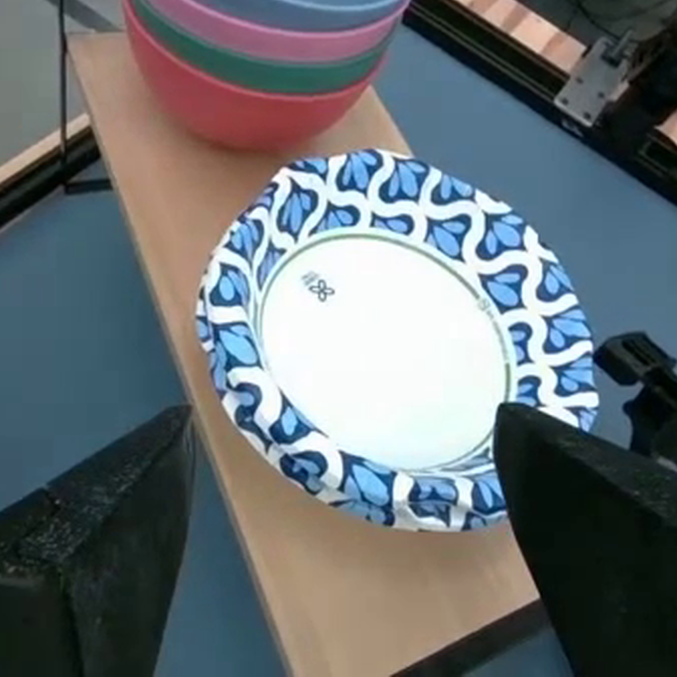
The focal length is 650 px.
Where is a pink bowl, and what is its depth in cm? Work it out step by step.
Pixel: (246, 119)
Edge pixels: (136, 61), (341, 115)
Span in pixels = √((341 - 136)² + (115 - 61)²) = 212 px
Real span ≈ 10.9 cm
Depth = focal length × real span / span in pixels = 650 × 10.9 / 212 = 33.4 cm
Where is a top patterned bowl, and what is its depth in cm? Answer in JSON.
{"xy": [389, 317], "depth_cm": 32.3}
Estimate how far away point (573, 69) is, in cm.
76.3
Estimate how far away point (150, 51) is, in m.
0.318
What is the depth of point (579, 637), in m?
0.081
